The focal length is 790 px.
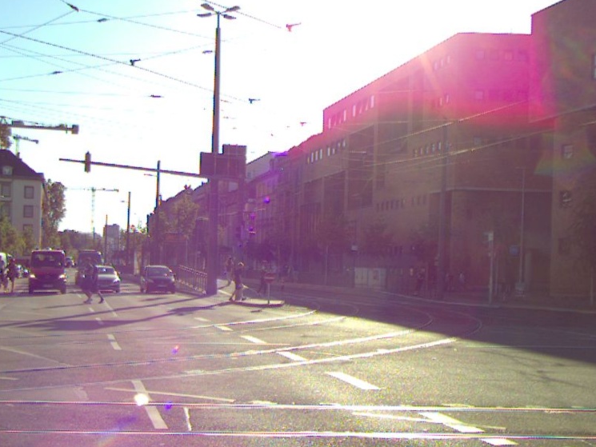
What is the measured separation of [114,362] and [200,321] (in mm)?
9594

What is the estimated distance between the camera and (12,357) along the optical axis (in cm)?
1213

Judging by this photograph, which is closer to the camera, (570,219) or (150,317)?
(150,317)

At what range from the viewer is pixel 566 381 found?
11.5 metres

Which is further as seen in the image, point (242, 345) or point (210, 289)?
point (210, 289)

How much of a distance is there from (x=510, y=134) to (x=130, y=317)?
52.9m

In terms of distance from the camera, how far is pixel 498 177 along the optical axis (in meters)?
68.7

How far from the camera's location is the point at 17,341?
14746 mm

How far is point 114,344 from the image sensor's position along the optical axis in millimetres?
14596

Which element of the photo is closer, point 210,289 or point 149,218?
point 210,289

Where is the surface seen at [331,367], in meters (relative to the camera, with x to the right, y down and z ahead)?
(0.50, 2.16, 12.28)

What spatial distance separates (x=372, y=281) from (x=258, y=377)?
137 feet

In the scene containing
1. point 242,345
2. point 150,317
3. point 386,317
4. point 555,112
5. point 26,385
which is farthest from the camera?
point 555,112

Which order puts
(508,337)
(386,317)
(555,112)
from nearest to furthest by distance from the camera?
(508,337), (386,317), (555,112)

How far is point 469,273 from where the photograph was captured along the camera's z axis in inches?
2826

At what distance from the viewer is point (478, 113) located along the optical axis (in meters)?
68.9

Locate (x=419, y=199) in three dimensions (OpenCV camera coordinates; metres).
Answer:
(11.04, -2.07, 73.98)

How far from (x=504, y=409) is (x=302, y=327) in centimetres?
1124

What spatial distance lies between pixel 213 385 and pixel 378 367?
345 cm

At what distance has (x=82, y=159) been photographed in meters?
34.5

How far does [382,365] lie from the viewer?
12602 millimetres

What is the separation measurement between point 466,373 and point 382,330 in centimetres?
772

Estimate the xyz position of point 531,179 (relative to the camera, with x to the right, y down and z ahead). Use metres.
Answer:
(19.59, -3.51, 68.87)
